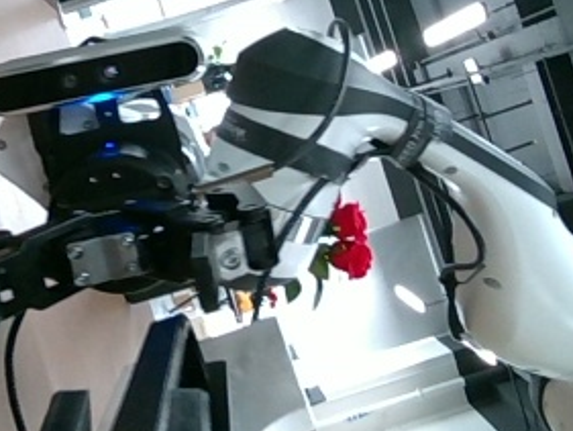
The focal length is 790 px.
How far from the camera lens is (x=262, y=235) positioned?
0.38 metres

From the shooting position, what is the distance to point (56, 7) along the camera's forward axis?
4.524ft

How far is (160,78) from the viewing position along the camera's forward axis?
0.36m

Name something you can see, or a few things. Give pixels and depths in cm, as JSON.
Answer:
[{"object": "black bar", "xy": [166, 425], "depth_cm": 15.0}]

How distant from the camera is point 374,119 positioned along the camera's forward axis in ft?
1.63

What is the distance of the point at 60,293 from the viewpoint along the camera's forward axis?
0.36m

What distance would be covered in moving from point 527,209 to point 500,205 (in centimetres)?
1.8

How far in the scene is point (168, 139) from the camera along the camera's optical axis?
0.38 metres

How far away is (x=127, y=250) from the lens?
0.35 metres

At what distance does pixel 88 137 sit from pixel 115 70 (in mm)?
35

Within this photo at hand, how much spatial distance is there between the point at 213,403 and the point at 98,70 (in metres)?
0.18

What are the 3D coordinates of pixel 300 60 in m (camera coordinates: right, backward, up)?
(0.008, -0.474, 0.094)

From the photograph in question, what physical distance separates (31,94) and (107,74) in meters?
0.04

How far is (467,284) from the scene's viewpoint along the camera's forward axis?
1.875 ft

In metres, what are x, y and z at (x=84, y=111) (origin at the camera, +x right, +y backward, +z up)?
(-0.097, -0.368, 0.050)
